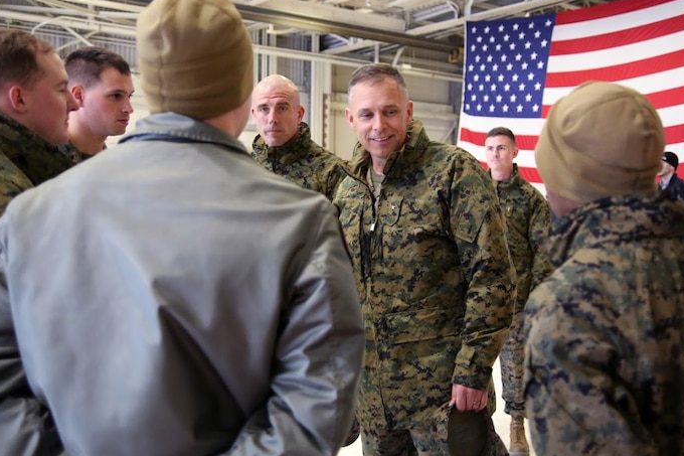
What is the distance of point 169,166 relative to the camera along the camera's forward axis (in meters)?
1.03

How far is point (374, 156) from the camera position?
2.37 m

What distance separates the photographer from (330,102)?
10.4 meters

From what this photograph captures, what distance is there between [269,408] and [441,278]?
1304 millimetres

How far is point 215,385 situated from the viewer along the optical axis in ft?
3.27

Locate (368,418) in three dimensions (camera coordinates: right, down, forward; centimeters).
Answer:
(9, 67, 228)

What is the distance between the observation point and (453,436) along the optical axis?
210 cm

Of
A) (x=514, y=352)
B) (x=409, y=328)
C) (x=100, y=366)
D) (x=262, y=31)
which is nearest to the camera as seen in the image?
(x=100, y=366)

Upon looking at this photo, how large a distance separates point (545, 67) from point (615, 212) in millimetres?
7098

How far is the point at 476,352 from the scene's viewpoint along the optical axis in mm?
2077

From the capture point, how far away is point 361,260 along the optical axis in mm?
2310

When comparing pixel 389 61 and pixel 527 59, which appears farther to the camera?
pixel 389 61

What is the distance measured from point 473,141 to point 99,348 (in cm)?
784

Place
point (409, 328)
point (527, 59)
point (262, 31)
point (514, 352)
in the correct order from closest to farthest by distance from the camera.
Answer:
point (409, 328), point (514, 352), point (527, 59), point (262, 31)

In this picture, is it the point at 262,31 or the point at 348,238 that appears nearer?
the point at 348,238

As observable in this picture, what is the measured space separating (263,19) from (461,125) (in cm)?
291

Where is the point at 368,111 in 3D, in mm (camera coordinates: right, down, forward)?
(94, -411, 2310)

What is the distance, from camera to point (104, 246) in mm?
974

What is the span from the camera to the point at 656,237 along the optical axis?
1.15 metres

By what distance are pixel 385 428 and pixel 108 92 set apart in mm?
1621

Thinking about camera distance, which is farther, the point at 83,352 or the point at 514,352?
the point at 514,352

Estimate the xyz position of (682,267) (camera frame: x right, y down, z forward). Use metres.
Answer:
(0.61, 0.07, 1.16)

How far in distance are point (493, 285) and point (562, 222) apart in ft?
2.96
